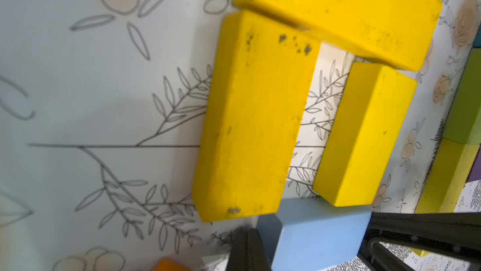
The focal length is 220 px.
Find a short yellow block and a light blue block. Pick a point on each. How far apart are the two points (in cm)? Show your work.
Short yellow block: at (379, 92), depth ~ 9.1 cm
Light blue block: at (311, 235), depth ~ 9.3 cm
Offset in the image plane ~ 6.2 cm
Depth offset = 9.3 - 9.1 = 0.2 cm
Straight-line distance = sqrt(offset in the image plane**2 + depth offset**2) = sqrt(6.2**2 + 0.2**2) = 6.2 cm
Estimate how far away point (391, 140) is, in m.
0.10
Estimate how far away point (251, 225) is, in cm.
9.7
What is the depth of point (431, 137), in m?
0.16
